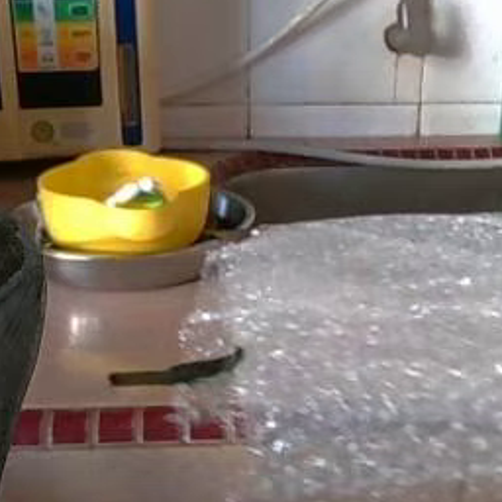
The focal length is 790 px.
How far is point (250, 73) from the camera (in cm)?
86.0
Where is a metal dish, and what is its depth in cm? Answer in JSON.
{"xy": [87, 271], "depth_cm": 46.3}
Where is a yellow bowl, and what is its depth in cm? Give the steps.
Pixel: (104, 224)
Edges: (40, 201), (208, 201)
Apparent size = 208 - 40 = 168 px
Actual size ~ 10.3 cm
Depth = focal length * actual size / apparent size = 790 * 10.3 / 168 = 48.4 cm
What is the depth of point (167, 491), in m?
0.35
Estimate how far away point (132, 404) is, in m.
0.36
